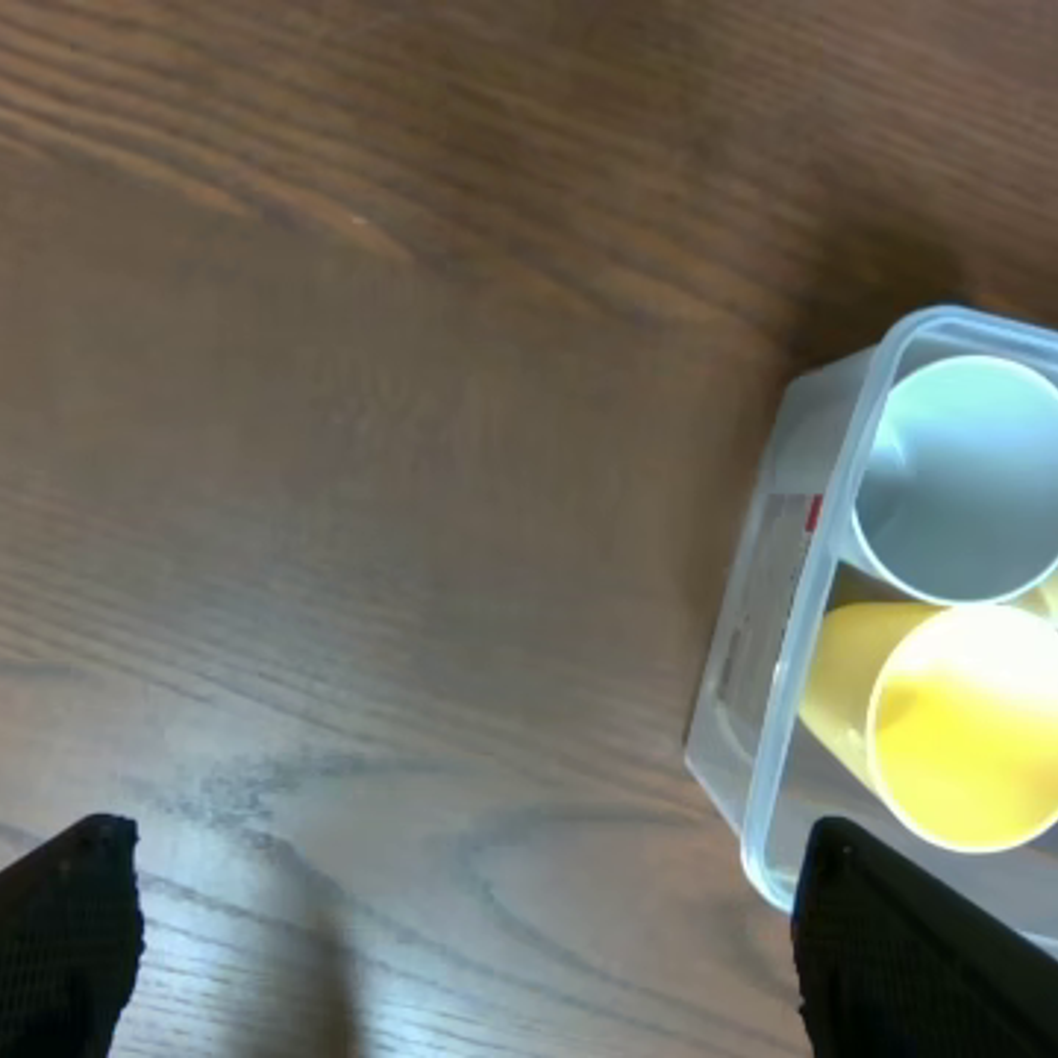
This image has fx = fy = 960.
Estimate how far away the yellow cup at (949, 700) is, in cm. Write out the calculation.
Real size ≈ 7.3 cm
Endpoints: (945, 847), (953, 609)
Size in the image = √((953 - 945)² + (847 - 609)²) = 238 px
Depth = focal length × real size / size in the image = 960 × 7.3 / 238 = 29.4 cm
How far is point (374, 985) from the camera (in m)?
0.374
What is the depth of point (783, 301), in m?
0.368
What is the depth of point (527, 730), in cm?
37.2
